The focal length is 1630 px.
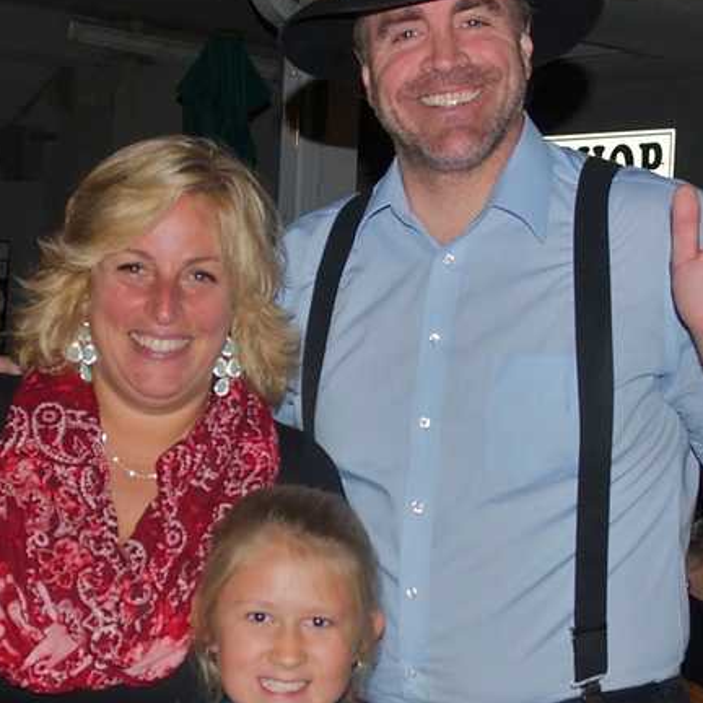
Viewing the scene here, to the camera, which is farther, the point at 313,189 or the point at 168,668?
the point at 313,189

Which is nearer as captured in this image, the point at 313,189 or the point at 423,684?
the point at 423,684

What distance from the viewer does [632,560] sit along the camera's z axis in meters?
2.49

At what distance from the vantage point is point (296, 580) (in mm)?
2372

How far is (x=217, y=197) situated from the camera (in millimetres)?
2674

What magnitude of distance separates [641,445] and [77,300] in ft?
3.11

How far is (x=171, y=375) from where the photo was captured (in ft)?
8.57

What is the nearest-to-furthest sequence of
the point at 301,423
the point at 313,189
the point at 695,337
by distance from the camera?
the point at 695,337 → the point at 301,423 → the point at 313,189

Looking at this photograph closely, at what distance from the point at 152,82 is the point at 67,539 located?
975 cm

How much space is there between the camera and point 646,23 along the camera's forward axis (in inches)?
356

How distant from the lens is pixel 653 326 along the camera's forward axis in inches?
98.2

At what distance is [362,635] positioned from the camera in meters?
2.42

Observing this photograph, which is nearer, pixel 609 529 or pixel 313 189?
pixel 609 529

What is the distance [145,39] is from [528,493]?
31.2 feet

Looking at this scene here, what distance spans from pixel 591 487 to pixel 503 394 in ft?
0.65

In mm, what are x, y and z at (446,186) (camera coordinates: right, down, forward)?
(154, -268, 2650)

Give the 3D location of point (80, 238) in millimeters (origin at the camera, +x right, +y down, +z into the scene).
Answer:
(-446, -186, 2666)

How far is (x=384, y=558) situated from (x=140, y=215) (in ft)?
2.21

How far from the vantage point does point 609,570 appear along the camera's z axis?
2.47 m

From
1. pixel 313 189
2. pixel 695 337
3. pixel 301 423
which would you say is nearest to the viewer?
pixel 695 337

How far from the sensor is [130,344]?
103 inches

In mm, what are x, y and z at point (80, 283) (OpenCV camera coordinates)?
(-451, -112, 2692)

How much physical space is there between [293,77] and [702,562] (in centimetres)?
363
